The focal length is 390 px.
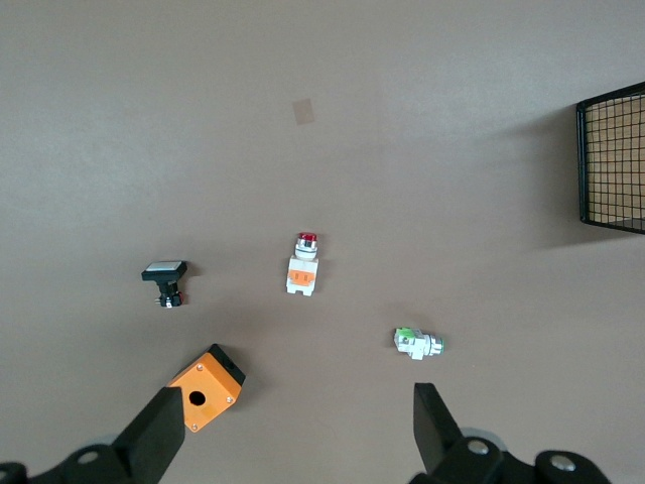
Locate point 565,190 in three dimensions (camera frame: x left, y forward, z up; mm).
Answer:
(-318, 513, 75)

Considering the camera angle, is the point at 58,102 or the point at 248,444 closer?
the point at 58,102

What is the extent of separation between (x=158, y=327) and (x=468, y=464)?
1.774ft

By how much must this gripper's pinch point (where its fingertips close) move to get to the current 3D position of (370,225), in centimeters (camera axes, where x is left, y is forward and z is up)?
(-7.0, 36.2, 9.0)

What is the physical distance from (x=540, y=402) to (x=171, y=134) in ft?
2.116

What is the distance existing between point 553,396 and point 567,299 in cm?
15.0

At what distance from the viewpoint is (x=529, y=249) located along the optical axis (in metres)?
0.529

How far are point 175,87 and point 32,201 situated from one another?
0.829 feet

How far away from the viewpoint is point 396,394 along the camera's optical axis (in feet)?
1.886

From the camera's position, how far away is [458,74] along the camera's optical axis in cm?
48.7

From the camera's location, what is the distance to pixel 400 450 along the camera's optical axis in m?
0.593

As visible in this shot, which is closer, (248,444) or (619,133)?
(619,133)

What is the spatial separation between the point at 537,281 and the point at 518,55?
296 millimetres

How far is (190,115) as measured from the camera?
501mm

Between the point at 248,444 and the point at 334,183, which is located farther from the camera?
the point at 248,444

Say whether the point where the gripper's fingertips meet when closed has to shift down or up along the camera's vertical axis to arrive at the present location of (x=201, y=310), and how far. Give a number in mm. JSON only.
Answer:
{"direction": "down", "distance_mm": 28}

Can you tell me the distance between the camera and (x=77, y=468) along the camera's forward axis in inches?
3.88

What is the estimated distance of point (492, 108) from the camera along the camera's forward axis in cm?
49.4

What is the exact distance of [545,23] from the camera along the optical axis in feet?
1.556

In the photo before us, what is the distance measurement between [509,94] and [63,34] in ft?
1.851

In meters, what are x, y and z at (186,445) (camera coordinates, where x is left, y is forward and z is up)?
(0.214, 0.597, -0.306)

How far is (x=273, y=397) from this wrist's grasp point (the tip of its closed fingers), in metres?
0.450

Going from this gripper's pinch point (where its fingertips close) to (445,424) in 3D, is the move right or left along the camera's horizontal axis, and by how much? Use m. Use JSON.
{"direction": "right", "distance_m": 0.047}

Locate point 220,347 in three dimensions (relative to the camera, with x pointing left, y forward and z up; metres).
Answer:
(0.152, 0.563, -0.146)

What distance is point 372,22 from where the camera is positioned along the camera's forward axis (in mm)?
477
